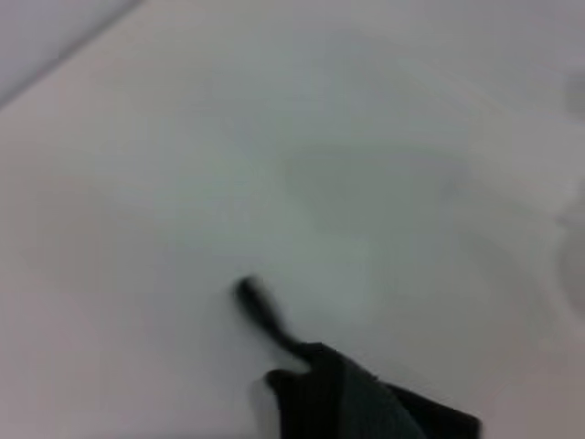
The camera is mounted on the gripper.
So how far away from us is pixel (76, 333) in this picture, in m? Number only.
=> 0.248
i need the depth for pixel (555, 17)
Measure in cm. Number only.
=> 40.1
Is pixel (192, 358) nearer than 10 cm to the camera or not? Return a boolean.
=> false
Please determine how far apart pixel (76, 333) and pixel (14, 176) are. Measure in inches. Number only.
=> 4.0
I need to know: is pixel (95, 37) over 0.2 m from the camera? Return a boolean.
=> true
